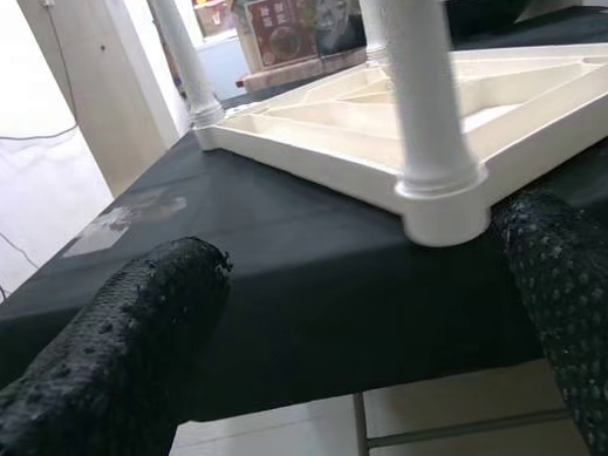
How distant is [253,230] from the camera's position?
0.40 m

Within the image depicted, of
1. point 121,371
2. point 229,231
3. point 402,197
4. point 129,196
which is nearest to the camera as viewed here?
point 121,371

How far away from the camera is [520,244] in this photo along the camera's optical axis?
0.09 m

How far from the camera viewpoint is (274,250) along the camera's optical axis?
35.2cm

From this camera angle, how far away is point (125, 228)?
1.630ft

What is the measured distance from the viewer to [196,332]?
0.278 ft

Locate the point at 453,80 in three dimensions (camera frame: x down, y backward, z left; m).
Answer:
(-0.086, -0.270, -0.087)

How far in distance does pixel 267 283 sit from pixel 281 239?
0.05 meters

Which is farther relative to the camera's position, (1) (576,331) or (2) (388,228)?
(2) (388,228)

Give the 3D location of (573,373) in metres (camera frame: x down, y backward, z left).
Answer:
(0.023, -0.073, -0.042)

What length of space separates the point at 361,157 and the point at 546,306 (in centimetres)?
35.5

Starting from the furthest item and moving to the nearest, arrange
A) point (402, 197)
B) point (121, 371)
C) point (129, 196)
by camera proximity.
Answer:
point (129, 196)
point (402, 197)
point (121, 371)

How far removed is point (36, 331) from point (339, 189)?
0.26 m

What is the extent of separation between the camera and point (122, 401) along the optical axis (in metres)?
0.06

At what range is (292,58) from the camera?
4.607 feet

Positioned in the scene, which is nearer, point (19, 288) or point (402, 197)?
point (402, 197)

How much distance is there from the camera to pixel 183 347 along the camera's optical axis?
0.08 m

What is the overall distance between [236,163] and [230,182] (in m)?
0.07

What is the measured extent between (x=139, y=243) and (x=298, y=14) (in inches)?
43.75

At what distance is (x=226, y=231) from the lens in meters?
0.41

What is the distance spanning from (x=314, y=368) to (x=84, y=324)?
0.28 metres

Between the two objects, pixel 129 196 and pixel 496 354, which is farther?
pixel 129 196

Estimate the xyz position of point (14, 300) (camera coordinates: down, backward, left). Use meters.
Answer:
(0.060, -0.413, 0.240)
